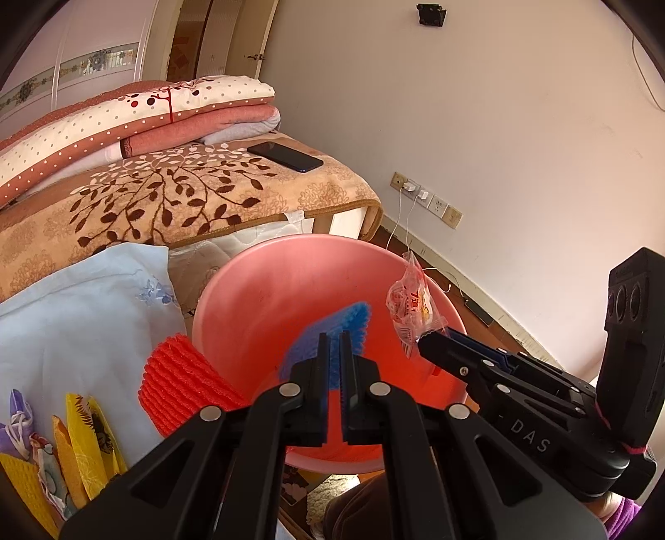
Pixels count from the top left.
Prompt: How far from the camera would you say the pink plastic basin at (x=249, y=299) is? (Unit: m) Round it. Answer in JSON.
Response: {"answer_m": 0.24}

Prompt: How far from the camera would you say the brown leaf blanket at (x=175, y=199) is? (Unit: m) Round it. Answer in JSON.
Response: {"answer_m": 0.30}

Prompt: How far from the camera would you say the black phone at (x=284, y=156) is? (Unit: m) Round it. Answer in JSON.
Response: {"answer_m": 0.46}

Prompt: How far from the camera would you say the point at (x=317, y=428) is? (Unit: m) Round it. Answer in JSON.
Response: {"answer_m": 0.07}

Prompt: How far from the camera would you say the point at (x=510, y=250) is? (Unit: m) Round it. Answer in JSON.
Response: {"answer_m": 0.94}

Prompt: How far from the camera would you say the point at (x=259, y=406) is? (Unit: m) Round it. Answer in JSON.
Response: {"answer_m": 0.07}

